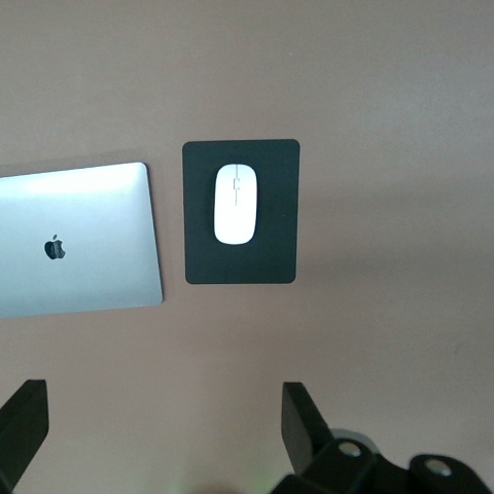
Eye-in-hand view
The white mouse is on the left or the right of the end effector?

The white mouse? right.

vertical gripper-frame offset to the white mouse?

Shift 94 millimetres up to line up.

